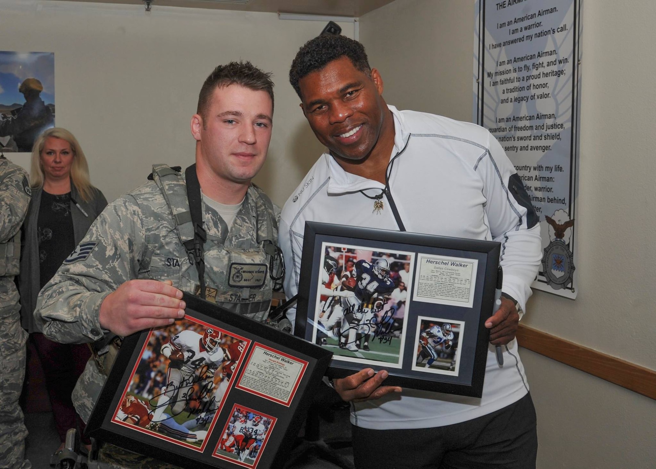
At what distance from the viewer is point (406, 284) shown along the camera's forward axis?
1.43 meters

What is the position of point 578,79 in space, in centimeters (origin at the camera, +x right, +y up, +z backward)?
(108, 67, -234)

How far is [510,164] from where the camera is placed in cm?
173

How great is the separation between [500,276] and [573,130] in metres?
1.28

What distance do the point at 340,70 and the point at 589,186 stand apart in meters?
1.36

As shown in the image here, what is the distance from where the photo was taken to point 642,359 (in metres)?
2.14

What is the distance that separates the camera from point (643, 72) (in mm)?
2082

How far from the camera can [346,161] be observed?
5.53 ft

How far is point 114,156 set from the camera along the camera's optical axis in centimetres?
429

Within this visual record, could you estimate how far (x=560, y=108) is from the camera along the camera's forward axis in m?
2.45

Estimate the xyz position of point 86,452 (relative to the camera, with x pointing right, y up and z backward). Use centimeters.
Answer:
(-148, -133, -331)

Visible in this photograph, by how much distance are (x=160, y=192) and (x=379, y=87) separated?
2.58 ft

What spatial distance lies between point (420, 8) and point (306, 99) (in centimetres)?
236

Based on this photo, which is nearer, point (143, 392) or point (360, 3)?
point (143, 392)

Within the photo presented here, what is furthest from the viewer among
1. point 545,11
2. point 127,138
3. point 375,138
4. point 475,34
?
point 127,138

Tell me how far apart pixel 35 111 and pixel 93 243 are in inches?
124

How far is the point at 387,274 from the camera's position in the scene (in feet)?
4.69

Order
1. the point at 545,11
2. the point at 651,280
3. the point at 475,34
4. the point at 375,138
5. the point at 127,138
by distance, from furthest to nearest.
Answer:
the point at 127,138, the point at 475,34, the point at 545,11, the point at 651,280, the point at 375,138

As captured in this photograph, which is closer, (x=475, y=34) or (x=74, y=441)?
(x=74, y=441)

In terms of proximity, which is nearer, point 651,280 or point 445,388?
point 445,388

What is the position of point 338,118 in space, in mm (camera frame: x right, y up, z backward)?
(30, 336, -1574)

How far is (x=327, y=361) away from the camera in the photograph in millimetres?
1386

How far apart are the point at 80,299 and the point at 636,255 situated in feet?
6.60
